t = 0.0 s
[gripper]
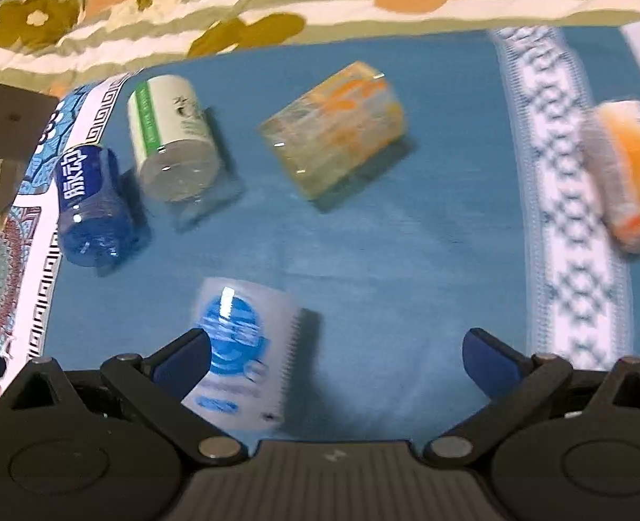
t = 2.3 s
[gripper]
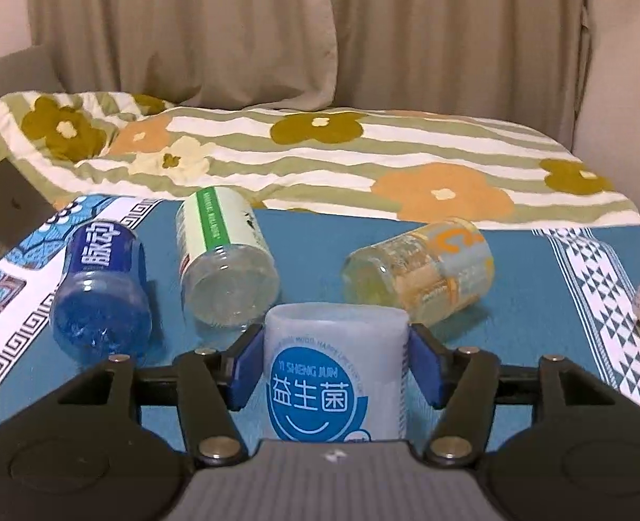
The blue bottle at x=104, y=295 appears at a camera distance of 0.19 metres.
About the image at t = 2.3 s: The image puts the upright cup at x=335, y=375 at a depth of 0.11 metres.
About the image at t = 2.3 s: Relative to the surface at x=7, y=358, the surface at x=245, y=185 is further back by 0.63 metres.
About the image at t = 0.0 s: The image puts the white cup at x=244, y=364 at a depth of 0.19 metres.
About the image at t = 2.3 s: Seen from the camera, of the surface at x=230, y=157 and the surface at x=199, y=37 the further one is the surface at x=199, y=37.
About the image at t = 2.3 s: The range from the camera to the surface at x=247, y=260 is 0.22 metres.
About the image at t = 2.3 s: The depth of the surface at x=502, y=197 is 0.74 metres.
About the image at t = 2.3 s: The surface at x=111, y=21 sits 1.22 metres from the camera.
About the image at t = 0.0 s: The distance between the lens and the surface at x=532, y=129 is 0.24 metres.
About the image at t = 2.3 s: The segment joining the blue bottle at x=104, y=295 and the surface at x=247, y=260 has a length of 0.09 metres.
